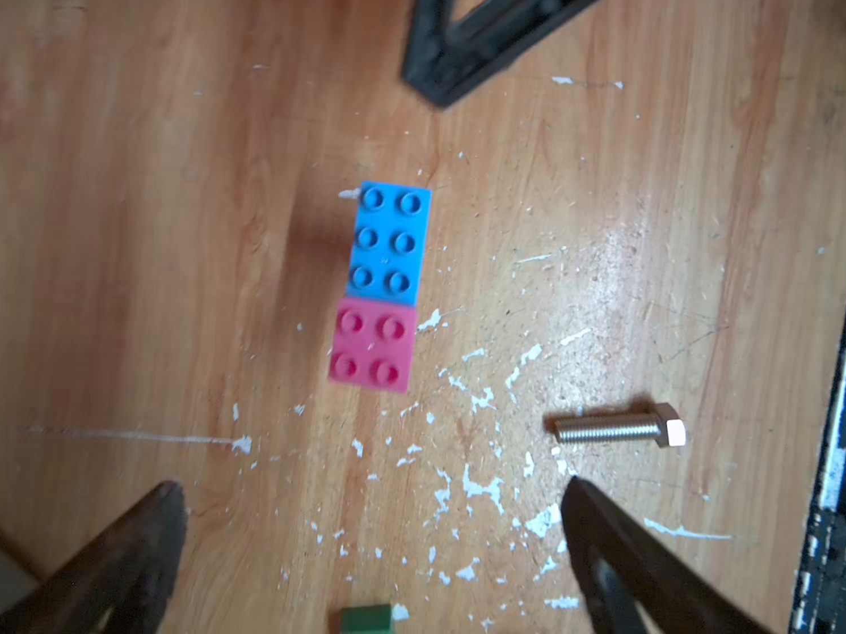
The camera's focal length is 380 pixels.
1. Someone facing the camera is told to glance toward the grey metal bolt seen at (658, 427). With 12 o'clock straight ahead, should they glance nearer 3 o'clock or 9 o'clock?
9 o'clock
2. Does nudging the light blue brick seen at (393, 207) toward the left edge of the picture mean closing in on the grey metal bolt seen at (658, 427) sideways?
no
